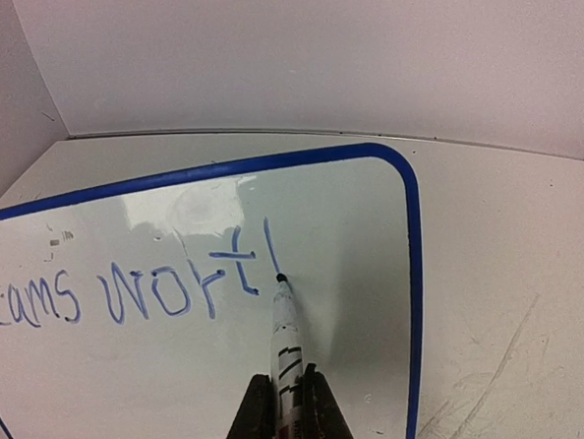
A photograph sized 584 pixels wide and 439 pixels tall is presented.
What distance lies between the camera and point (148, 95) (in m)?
0.592

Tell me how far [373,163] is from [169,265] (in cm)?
9.3

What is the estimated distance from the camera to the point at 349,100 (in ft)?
1.635

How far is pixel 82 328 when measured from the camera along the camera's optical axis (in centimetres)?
14.2

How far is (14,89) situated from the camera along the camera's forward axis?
0.552 meters

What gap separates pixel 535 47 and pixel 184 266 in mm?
494

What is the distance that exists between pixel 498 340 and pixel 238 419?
27.4 centimetres

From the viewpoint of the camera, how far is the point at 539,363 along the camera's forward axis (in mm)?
224

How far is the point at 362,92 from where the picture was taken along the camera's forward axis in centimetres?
48.2

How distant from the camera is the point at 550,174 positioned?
0.386 metres

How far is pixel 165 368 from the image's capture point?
0.480ft

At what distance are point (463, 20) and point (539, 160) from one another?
23.3cm

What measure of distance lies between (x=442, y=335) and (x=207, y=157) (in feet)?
1.351

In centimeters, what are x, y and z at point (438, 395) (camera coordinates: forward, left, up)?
(22.9, -11.7, -14.0)

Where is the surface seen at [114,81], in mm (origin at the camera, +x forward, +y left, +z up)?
(585, 359, 281)

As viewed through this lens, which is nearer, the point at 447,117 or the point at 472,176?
the point at 472,176

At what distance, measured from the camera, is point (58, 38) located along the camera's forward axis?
0.531 meters

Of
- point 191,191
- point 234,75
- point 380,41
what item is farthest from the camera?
point 234,75

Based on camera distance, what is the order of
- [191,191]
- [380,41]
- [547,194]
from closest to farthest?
[191,191], [547,194], [380,41]

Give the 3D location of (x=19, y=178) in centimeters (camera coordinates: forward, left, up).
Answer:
(59.4, 61.9, 9.2)

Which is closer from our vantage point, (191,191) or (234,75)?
(191,191)

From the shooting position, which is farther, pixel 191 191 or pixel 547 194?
pixel 547 194

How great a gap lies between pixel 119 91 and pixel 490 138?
2.275ft
